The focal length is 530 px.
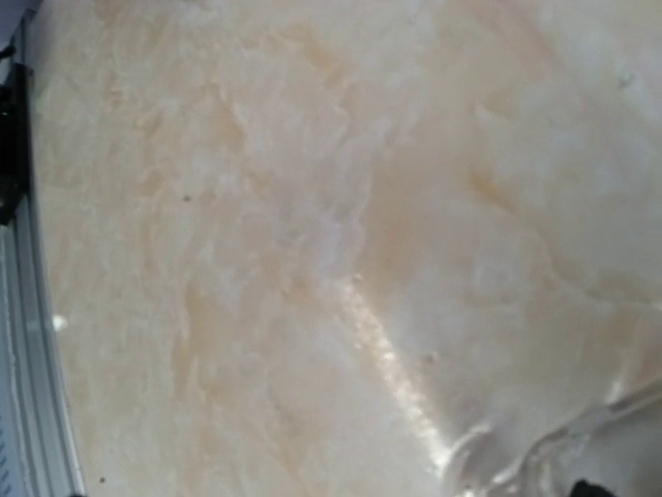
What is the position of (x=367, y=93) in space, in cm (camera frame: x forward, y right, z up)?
(18.0, 1.5, 5.4)

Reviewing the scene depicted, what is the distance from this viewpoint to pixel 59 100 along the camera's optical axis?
390 millimetres

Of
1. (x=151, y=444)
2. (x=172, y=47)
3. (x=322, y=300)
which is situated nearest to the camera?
(x=322, y=300)

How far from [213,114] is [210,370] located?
0.381 ft

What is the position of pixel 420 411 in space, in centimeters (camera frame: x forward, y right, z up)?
(14.4, 2.7, -4.6)

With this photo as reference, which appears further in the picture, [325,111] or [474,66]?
[325,111]

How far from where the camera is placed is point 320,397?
0.549ft

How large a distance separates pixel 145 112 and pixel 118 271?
0.091 meters

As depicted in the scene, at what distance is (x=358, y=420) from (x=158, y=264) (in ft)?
0.434

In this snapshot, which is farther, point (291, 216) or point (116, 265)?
point (116, 265)

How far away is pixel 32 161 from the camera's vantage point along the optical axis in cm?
40.4

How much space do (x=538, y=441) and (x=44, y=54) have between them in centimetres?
52.1

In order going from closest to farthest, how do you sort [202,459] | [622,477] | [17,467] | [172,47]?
[622,477], [202,459], [172,47], [17,467]

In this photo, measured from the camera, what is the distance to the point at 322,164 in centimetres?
18.7

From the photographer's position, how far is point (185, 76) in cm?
26.5

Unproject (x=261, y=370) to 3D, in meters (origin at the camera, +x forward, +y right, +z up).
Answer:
(0.187, -0.023, -0.044)

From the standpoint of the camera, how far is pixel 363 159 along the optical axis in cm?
17.6

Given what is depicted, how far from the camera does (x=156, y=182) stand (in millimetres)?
260

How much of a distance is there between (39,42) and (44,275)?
0.289m

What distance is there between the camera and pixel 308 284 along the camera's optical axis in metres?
0.180

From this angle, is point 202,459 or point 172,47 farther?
point 172,47

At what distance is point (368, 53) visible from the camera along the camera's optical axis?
18.4 cm

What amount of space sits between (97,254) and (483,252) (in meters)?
0.227
